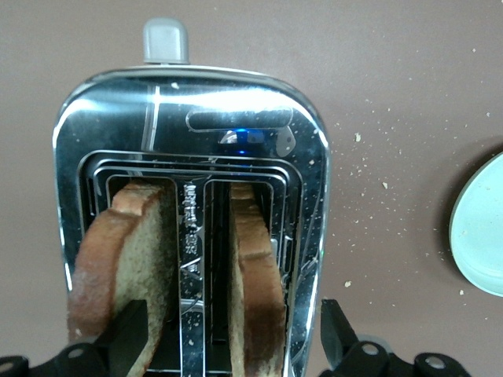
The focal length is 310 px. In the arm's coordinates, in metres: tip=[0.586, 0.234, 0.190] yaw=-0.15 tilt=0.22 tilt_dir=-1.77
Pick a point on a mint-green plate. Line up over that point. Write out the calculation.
Mint-green plate: at (475, 233)
Spot straight below the gripper: (234, 306)
Gap right in the image ≈ 0.276 m
Gap up in the image ≈ -0.056 m, ignoring height (the point only appears above the landing spot because of the viewpoint)
Image right, in the arm's axes = (cos(yaw), sin(yaw)) = (cos(-0.15), sin(-0.15)) = (0.989, -0.149)
Image up, in the arm's axes = (-sin(yaw), cos(yaw)) = (0.149, 0.989)
Move = gap right × image right + gap up × image up = 0.276 × (0.989, -0.149) + (-0.056) × (0.149, 0.989) = (0.265, -0.097) m
Target = tip + move = (0.586, 0.234) + (0.265, -0.097) = (0.851, 0.137) m
Length of the move = √(0.265² + (-0.097)²) = 0.282 m
Already lined up (within 0.02 m)? 0.282 ≥ 0.02, so no
